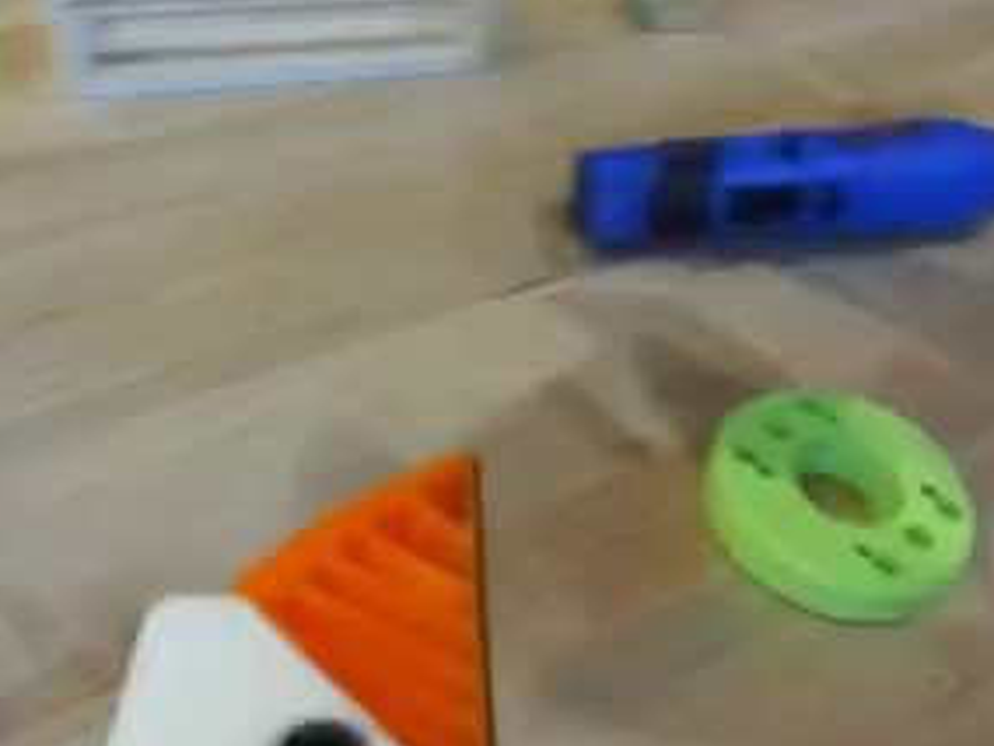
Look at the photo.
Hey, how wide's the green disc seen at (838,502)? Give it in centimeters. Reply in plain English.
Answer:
The real-world width of the green disc seen at (838,502) is close to 8.7 centimeters.
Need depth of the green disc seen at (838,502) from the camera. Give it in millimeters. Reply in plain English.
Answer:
Along the camera's viewing axis, the green disc seen at (838,502) is 437 millimeters out.
